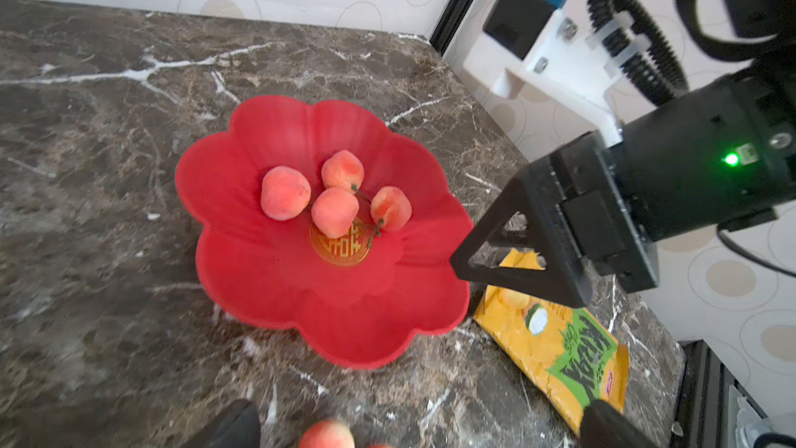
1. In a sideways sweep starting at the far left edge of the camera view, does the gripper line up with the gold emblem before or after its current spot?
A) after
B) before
B
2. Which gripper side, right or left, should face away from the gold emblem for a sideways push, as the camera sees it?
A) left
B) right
B
